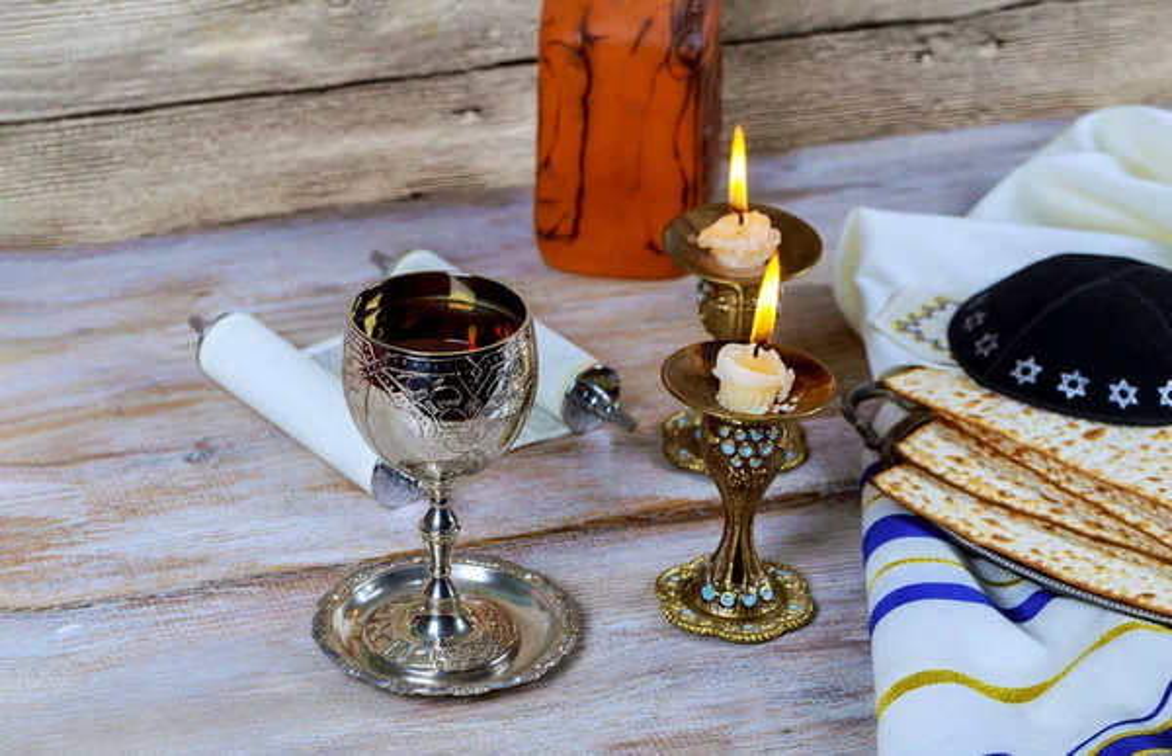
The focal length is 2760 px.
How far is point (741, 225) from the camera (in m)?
1.21
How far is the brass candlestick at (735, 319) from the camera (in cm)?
123.4
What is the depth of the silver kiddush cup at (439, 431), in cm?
111.1
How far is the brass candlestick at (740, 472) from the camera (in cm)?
113.4
